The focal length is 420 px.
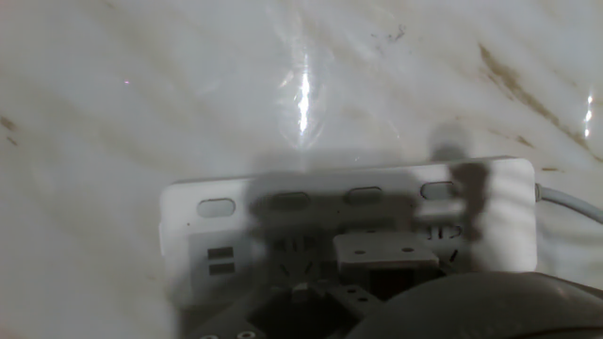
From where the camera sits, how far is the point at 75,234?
26.1 centimetres

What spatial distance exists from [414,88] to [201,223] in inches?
5.97

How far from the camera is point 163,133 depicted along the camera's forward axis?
0.26m

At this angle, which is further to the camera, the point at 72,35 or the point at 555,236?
the point at 555,236

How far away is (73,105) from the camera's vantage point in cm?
25.7

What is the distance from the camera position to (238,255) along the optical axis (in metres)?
0.23

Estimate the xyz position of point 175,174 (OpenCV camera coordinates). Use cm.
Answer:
(-8.1, 0.2, 26.2)

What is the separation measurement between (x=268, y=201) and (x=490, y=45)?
0.17 metres

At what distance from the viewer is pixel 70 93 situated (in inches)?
10.08

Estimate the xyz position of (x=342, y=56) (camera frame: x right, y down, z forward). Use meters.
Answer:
(0.021, -0.071, 0.263)

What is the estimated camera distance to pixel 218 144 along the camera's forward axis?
0.26 m

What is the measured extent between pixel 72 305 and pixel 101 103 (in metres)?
0.13

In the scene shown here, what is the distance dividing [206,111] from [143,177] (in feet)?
0.18

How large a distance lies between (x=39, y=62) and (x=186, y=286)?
0.16 m

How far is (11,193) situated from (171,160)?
98 millimetres

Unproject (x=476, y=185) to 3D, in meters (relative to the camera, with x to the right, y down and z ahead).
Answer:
(0.095, 0.008, 0.241)

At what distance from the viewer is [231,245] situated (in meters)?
0.23

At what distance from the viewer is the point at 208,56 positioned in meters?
0.26

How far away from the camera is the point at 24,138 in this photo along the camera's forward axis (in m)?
0.26
